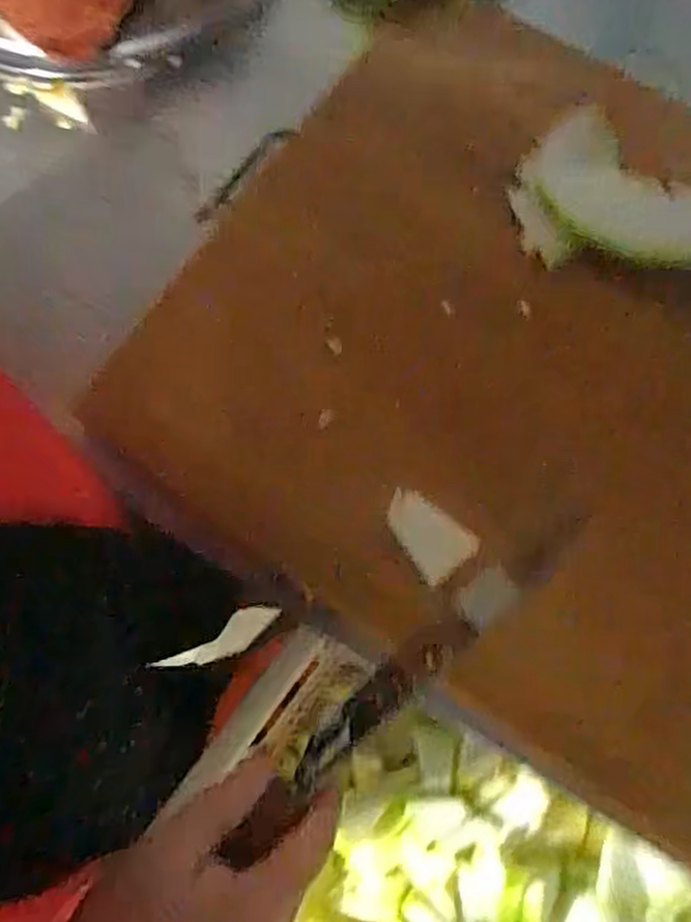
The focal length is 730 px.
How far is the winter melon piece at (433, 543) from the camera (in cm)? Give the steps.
Edges: (394, 490), (461, 567)
Physical size ≈ 6.5 cm
Size in the image = √((461 - 394)² + (567 - 490)²) = 102 px
Distance = focal length · physical size / size in the image = 730 · 6.5 / 102 = 46.5 cm
